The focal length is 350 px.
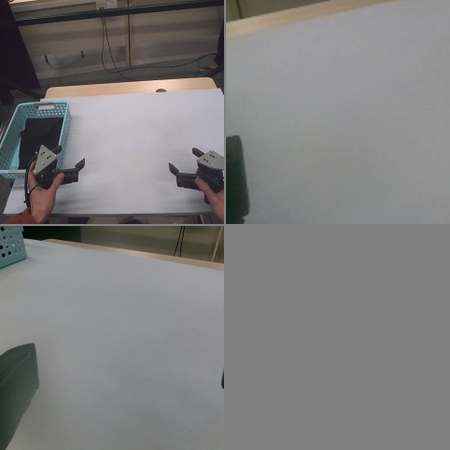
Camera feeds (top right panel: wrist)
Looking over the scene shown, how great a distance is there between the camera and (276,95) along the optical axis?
31.6cm

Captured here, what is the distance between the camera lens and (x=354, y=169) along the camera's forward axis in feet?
0.786

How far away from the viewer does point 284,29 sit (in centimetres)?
42.5

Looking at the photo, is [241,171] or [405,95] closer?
[241,171]

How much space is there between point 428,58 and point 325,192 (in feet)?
0.648

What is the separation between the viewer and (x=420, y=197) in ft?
0.712

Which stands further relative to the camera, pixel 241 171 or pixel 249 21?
pixel 249 21

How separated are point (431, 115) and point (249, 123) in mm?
148

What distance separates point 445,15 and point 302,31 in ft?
0.601

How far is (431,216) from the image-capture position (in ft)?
0.672

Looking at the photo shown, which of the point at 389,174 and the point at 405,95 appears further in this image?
the point at 405,95

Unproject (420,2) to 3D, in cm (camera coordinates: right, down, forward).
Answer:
(11.5, -15.1, 48.2)

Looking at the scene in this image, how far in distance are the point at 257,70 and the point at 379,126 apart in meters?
0.146

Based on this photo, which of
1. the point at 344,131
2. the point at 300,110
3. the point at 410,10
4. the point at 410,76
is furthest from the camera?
the point at 410,10

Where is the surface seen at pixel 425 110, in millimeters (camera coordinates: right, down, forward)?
(73, -1, 287)

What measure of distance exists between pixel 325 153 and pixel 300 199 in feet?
0.139

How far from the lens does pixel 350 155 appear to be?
0.251 metres

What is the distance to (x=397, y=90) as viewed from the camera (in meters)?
0.312

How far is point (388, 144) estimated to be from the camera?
0.847 ft

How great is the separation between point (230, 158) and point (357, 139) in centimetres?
18.4

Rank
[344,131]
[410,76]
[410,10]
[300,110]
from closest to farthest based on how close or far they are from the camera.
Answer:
[344,131] → [300,110] → [410,76] → [410,10]

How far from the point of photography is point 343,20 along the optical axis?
1.449 feet

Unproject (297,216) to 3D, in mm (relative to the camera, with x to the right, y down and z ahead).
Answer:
(-24, 64, 212)
